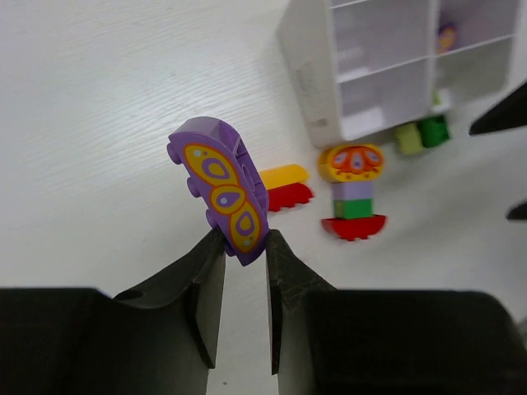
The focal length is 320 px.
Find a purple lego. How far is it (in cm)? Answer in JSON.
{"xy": [206, 144], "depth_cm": 11.9}
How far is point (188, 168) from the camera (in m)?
0.12
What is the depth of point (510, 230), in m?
0.41
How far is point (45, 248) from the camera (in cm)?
30.8
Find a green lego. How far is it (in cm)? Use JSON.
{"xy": [347, 209], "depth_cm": 33.4}
